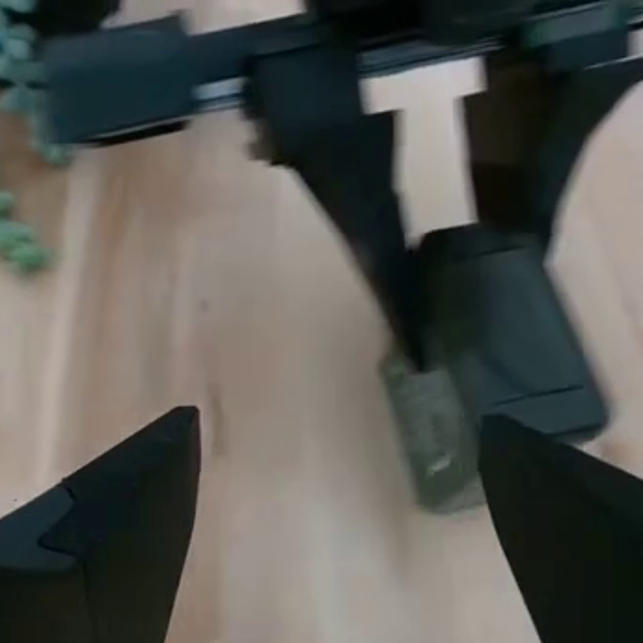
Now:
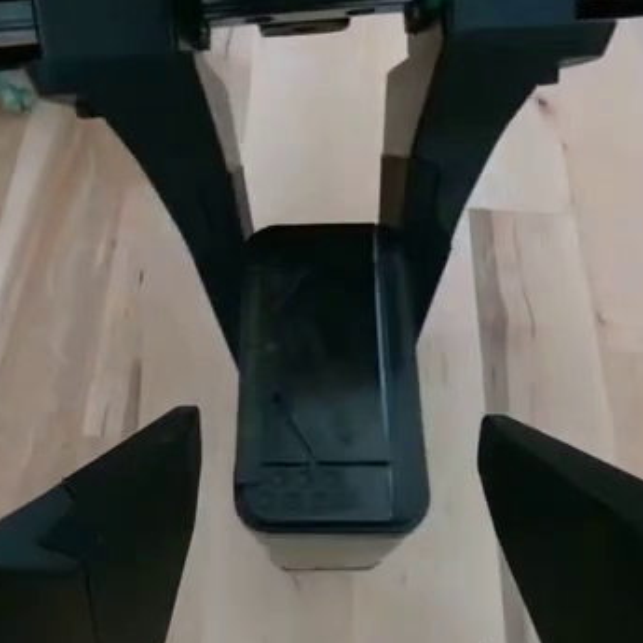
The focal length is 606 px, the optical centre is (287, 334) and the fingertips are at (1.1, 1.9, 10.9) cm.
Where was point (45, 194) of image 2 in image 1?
[99, 239]
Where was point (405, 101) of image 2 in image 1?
[499, 120]
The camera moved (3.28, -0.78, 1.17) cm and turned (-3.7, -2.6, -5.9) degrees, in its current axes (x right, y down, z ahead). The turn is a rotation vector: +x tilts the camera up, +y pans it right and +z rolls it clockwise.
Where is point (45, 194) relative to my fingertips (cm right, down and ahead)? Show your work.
Match in image 1: (99, 239)
Lens distortion: small
With the camera's turn undone = (99, 239) rotated by (3.7, 2.6, 5.9) degrees = (139, 182)
Disparity in x = 139 − 45 = 94 px
Pixels from centre = 139 − 287 = -148 px
Depth = (focal length × move right − pixels from centre × move ahead) / disparity = (606 × 3.28 − (-148) × 1.17) / 94 = (1987.68 − (-173.16)) / 94 = 2160.84 / 94 = 23.0 cm
Right of the camera = (x − centre x) × depth / focal length = (45 − 287) × 23.0 / 606 = -9.2 cm
Down from the camera = (y − centre y) × depth / focal length = (194 − 334) × 23.0 / 606 = -5.3 cm
From the fingertips = (right, down, depth) − fingertips = (-9.2, -5.3, 23.0) − (1.1, 1.9, 10.9) = (-10.3, -7.2, 12.1) cm
Between the fingers? no
